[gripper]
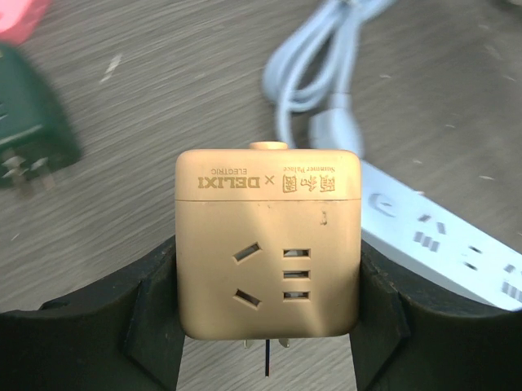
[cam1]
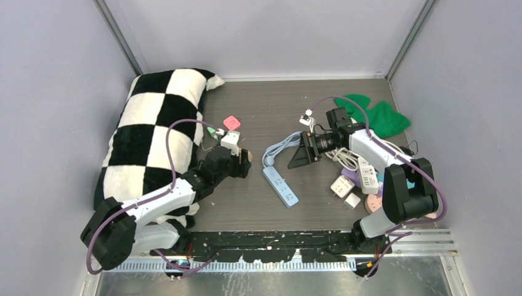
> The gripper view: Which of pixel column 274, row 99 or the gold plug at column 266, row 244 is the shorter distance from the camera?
The gold plug at column 266, row 244.
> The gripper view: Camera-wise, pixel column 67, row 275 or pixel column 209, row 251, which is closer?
Pixel column 209, row 251.
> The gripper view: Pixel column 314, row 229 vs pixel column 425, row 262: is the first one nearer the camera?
Yes.
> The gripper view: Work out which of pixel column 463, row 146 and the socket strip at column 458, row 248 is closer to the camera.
The socket strip at column 458, row 248.
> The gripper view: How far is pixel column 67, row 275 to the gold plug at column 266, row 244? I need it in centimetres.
17.4 centimeters.
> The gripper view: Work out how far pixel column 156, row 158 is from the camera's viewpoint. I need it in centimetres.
24.3 centimeters.
